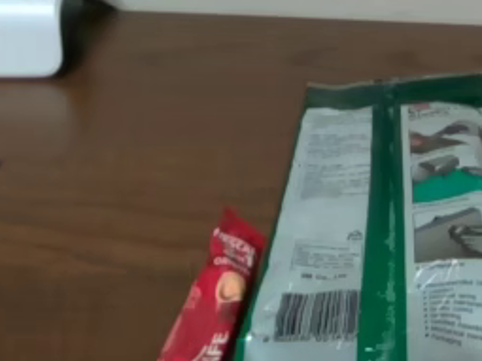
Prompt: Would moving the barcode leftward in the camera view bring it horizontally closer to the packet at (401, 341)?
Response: no

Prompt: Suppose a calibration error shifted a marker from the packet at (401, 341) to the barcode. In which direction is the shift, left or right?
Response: left

